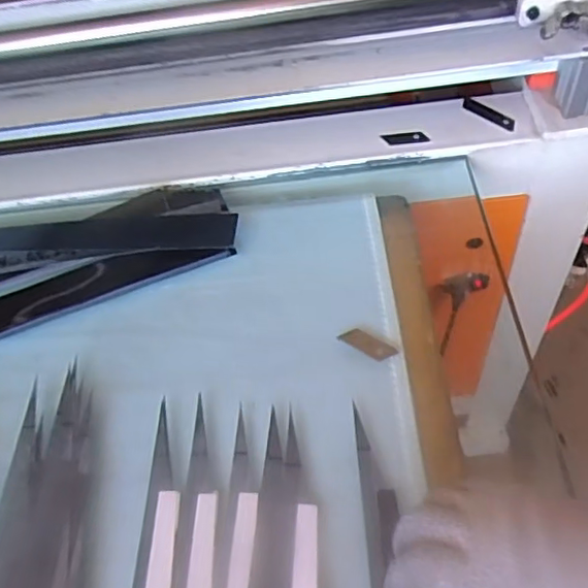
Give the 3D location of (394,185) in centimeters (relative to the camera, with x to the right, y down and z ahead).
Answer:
(10.8, -11.7, 65.6)

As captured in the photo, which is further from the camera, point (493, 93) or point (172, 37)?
point (493, 93)

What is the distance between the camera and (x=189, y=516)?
17.51 inches

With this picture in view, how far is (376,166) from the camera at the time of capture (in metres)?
0.638

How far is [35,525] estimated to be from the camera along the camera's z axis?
17.77 inches

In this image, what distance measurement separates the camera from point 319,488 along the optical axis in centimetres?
44.8

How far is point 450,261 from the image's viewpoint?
763 millimetres

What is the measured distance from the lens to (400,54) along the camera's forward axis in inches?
21.14

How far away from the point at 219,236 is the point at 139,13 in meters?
0.208

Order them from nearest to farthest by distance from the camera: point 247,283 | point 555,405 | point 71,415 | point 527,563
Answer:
point 527,563 < point 71,415 < point 247,283 < point 555,405

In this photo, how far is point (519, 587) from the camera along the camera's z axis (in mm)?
322

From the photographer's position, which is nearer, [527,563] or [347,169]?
[527,563]

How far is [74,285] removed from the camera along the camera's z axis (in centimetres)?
58.9

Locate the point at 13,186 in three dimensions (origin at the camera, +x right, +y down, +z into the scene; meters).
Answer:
(-0.318, -0.122, 0.695)

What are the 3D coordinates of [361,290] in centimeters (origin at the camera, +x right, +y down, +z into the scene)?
(6.1, -0.3, 55.4)

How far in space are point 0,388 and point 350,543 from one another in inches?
13.30

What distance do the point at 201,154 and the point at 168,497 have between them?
14.73 inches

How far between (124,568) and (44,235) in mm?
342

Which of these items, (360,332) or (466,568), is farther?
(360,332)

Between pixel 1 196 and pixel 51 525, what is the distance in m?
0.404

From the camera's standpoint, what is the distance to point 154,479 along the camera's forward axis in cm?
46.9

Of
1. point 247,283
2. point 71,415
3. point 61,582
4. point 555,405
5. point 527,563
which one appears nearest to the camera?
point 527,563

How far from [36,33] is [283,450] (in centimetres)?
42.0
